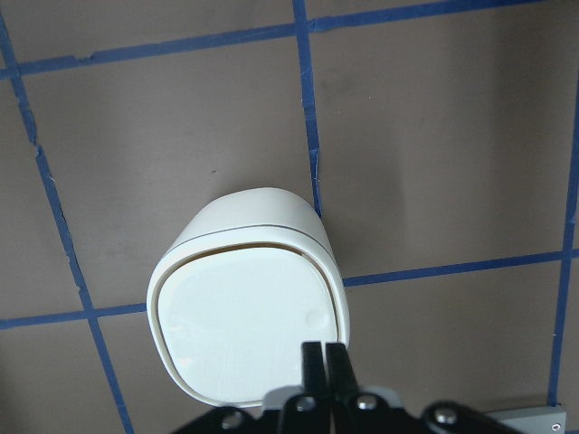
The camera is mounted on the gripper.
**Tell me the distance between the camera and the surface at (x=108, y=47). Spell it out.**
thirty-four centimetres

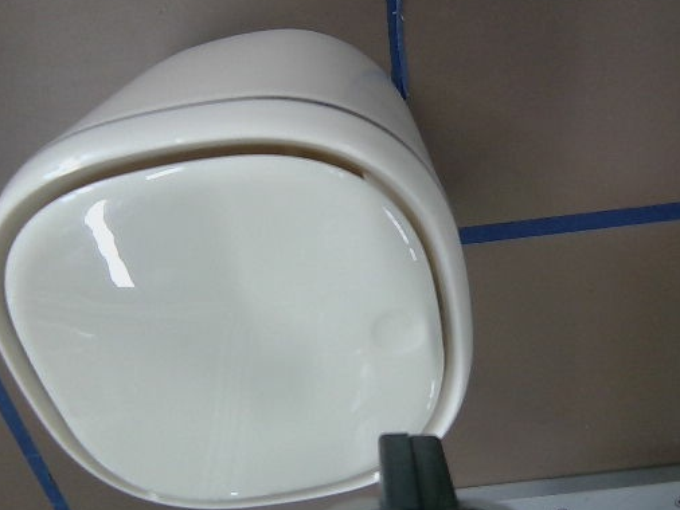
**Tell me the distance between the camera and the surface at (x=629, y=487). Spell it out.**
thirty-nine centimetres

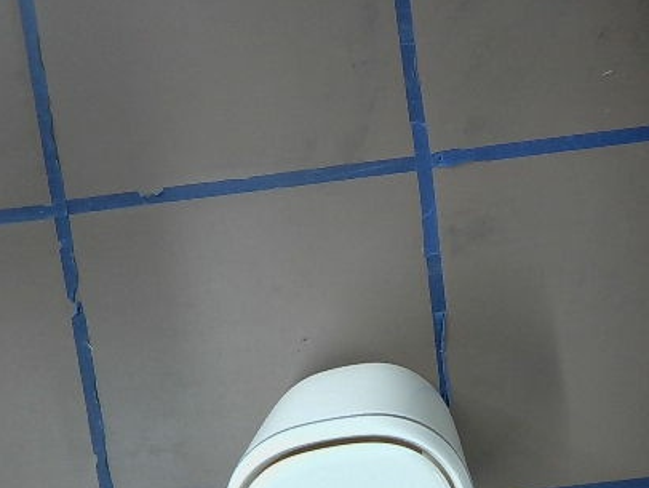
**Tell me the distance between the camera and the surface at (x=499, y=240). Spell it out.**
forty-eight centimetres

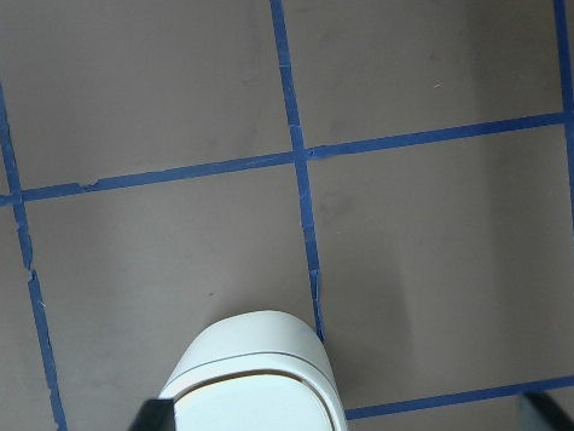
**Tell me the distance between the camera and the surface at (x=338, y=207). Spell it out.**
forty-eight centimetres

